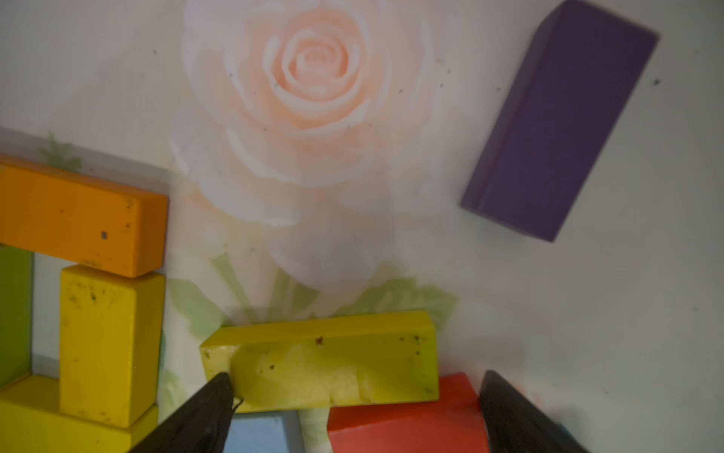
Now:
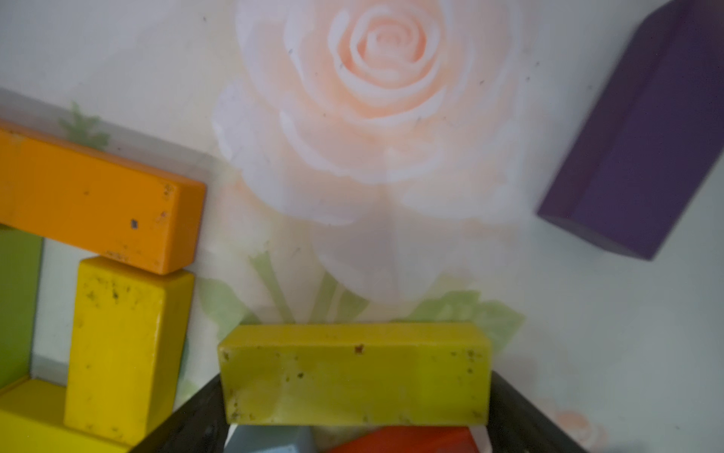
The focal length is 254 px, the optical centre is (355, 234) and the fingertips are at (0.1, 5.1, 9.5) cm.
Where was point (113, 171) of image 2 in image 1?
[83, 191]
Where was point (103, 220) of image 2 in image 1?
[78, 233]
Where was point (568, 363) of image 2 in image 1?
[503, 338]
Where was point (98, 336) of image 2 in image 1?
[81, 333]
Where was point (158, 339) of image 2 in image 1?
[133, 333]
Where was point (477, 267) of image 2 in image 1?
[412, 255]
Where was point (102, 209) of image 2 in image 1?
[75, 224]
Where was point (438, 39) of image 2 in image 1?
[359, 55]
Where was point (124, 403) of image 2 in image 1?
[109, 390]
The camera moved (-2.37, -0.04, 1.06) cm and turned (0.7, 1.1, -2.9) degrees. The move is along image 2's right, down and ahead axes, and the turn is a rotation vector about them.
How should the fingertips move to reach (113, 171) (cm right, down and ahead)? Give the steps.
Same point in image 1: (83, 191)
Lens distortion: small
With the camera's turn undone = (83, 191) rotated by (-0.7, -1.1, 2.9) degrees = (75, 179)
Disparity in x = 75 - 113 = -38 px
Pixels from centre = 75 - 355 = -280 px
Depth = (focal length · move right - pixels from centre · move ahead) / disparity = (254 · (-2.37) - (-280) · 1.06) / (-38) = (-601.98 - (-296.8)) / (-38) = -305.18 / (-38) = 8.0 cm
Right of the camera = (x - centre x) · depth / focal length = (113 - 355) · 8.0 / 254 = -7.6 cm
Down from the camera = (y - centre y) · depth / focal length = (171 - 234) · 8.0 / 254 = -2.0 cm
From the fingertips = (right, down, depth) - fingertips = (-7.6, -2.0, 8.0) - (0.1, 5.1, 9.5) = (-7.7, -7.1, -1.5) cm
Is that point where the fingertips would close? no
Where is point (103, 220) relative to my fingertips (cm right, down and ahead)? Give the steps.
Same point in image 1: (78, 233)
Lens distortion: small
With the camera's turn undone = (78, 233) rotated by (-0.7, -1.1, 2.9) degrees = (68, 222)
Disparity in x = 68 - 103 = -35 px
Pixels from centre = 68 - 355 = -287 px
Depth = (focal length · move right - pixels from centre · move ahead) / disparity = (254 · (-2.37) - (-287) · 1.06) / (-35) = (-601.98 - (-304.22)) / (-35) = -297.76 / (-35) = 8.5 cm
Right of the camera = (x - centre x) · depth / focal length = (103 - 355) · 8.5 / 254 = -8.4 cm
Down from the camera = (y - centre y) · depth / focal length = (220 - 234) · 8.5 / 254 = -0.5 cm
From the fingertips = (right, down, depth) - fingertips = (-8.4, -0.5, 8.5) - (0.1, 5.1, 9.5) = (-8.5, -5.6, -1.0) cm
Is that point where the fingertips would close? no
